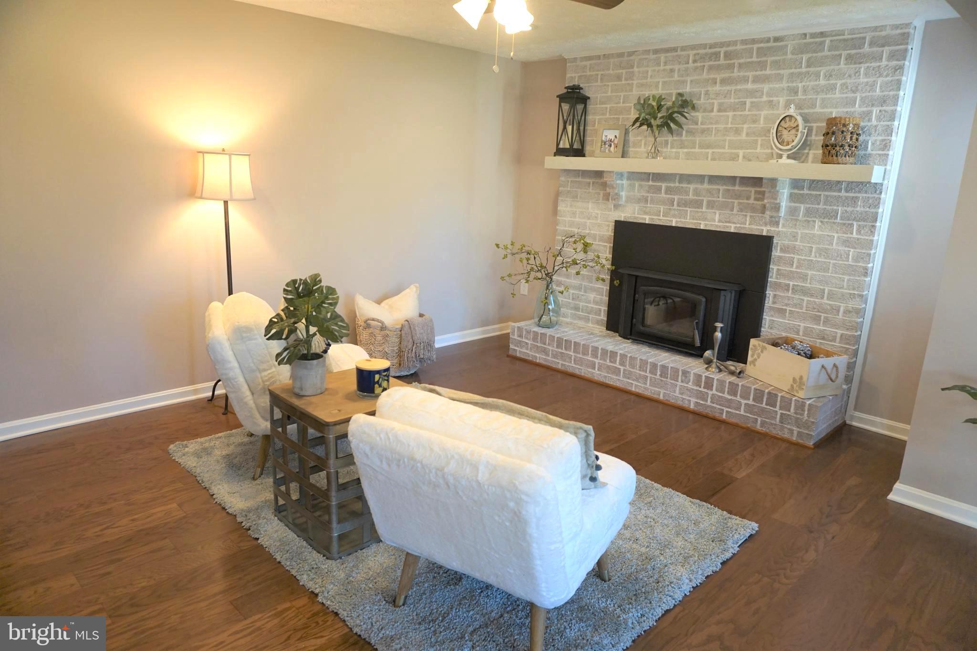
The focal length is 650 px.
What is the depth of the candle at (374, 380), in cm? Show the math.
Edges: (372, 358), (372, 397)
Physical size ≈ 15.9 cm
Apparent size = 397 - 358 = 39 px
Depth = focal length × physical size / apparent size = 650 × 15.9 / 39 = 265.0 cm
